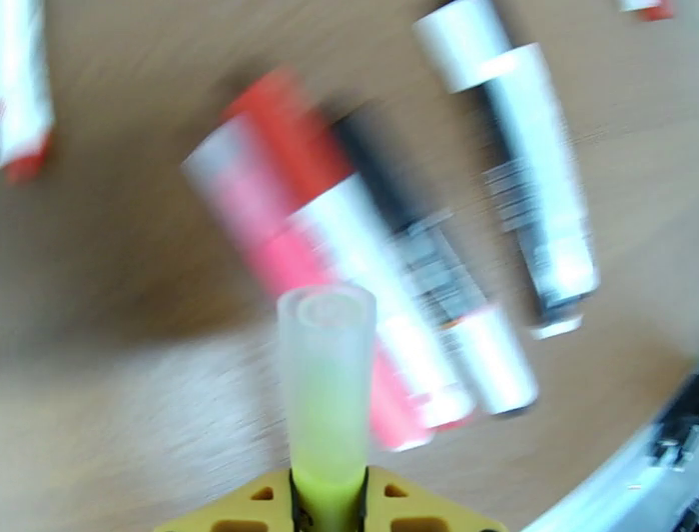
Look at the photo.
depth from camera for the spot at [507, 332]
=> 170 mm
Which one is closer up, the spot at [282, 111] or the spot at [421, 367]?
=> The spot at [282, 111]
What's the z-distance of the spot at [115, 506] from the camera?
=> 126 mm
Tell me the distance from the viewpoint to the spot at [0, 387].
=> 105 mm
